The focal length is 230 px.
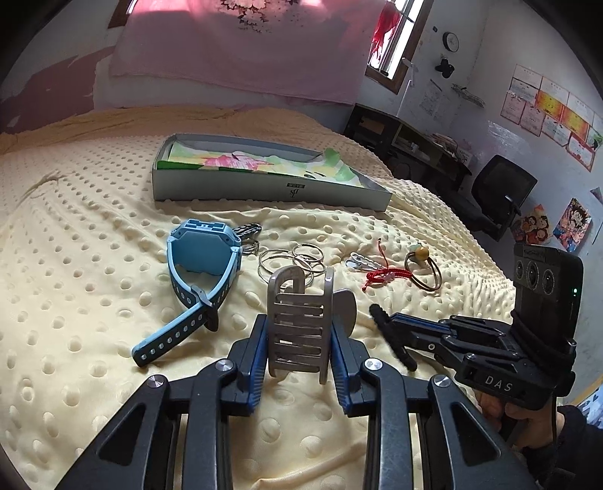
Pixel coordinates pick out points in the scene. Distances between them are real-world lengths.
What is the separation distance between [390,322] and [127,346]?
0.17 metres

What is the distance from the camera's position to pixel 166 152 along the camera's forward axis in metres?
0.30

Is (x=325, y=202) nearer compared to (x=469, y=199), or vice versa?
(x=325, y=202)

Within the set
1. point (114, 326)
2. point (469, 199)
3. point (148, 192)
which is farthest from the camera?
point (469, 199)

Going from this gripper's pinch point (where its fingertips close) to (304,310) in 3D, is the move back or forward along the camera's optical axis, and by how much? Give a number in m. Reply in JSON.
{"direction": "back", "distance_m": 0.030}

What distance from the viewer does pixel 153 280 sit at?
0.462 feet

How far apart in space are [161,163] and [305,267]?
0.583 feet

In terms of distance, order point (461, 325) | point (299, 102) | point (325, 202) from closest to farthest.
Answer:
point (461, 325)
point (325, 202)
point (299, 102)

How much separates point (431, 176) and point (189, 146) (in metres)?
1.72

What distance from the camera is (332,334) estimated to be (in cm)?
9.9

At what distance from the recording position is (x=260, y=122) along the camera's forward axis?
80.4cm

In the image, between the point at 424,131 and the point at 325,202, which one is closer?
the point at 325,202

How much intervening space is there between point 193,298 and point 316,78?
1.31 m

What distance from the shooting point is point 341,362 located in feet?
0.27

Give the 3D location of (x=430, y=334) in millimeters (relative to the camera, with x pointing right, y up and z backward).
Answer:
(96, -52, -143)

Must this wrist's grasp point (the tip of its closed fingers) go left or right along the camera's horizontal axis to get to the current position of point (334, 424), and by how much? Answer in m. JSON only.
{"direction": "right", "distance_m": 0.018}

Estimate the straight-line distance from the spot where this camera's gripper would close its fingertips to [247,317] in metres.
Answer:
0.03

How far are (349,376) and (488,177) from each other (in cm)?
188.0

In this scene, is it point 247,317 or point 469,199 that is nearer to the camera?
point 247,317

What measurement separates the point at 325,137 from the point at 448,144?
126.0 centimetres

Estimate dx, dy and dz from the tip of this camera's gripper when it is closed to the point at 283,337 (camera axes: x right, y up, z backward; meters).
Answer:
(-0.006, 0.001, 0.028)

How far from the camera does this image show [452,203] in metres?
1.16

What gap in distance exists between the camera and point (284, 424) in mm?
88

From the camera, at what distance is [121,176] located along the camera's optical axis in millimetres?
222

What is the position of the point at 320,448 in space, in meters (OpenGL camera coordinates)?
(0.010, -0.084, -0.080)

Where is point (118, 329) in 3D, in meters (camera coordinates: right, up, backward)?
(-0.104, -0.038, -0.100)

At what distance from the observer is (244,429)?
8.1 cm
